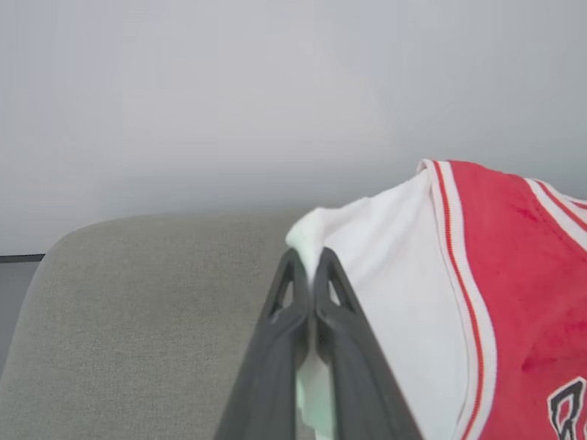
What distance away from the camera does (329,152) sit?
1.877ft

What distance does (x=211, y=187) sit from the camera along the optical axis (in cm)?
64.0

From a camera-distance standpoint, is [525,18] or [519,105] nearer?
[525,18]

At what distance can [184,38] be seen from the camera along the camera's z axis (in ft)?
1.339

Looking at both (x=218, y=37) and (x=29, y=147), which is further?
(x=29, y=147)

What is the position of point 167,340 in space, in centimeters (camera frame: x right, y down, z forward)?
(-13.1, 12.4, 38.8)

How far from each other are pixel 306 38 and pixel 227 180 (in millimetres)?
287

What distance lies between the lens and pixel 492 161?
59.8cm

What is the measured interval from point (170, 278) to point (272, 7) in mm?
320

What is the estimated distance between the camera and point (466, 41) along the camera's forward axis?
1.356 feet

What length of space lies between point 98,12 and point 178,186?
30.2 cm

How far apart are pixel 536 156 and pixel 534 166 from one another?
26mm

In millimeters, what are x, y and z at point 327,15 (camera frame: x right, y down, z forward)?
(37, -224, 386)

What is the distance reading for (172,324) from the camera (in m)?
0.398

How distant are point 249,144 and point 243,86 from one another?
0.106m

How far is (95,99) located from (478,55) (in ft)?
1.618

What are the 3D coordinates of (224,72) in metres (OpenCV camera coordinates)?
(-0.086, -0.183, 0.449)

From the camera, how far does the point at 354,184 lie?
642mm

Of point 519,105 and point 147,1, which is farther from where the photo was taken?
point 519,105

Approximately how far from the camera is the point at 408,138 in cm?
55.0

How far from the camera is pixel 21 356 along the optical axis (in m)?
0.355
